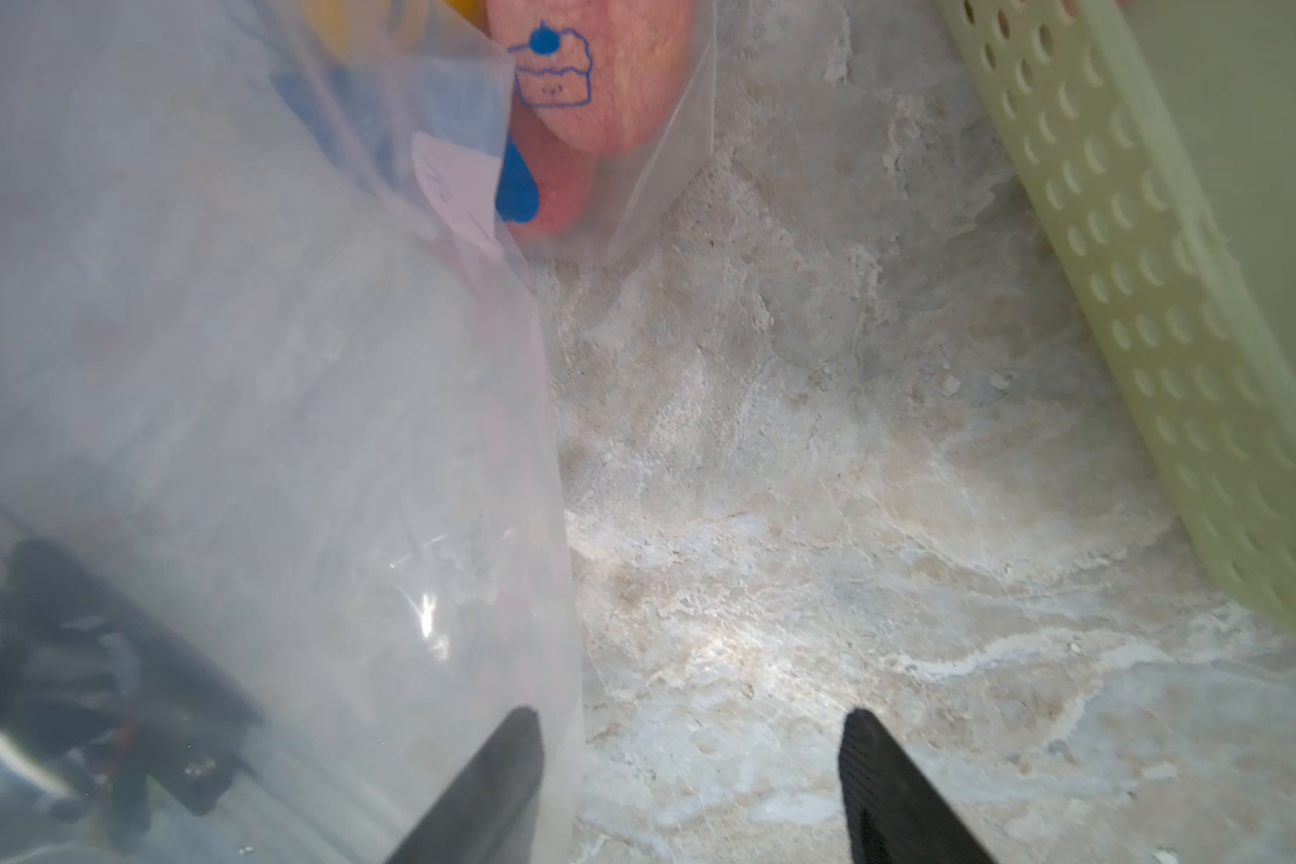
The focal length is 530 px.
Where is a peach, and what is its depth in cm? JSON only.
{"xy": [595, 27], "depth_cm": 14.9}
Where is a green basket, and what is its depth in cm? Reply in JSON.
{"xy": [1244, 131], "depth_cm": 17.2}
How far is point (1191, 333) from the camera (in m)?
0.127
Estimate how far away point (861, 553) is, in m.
0.210
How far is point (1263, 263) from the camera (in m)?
0.173
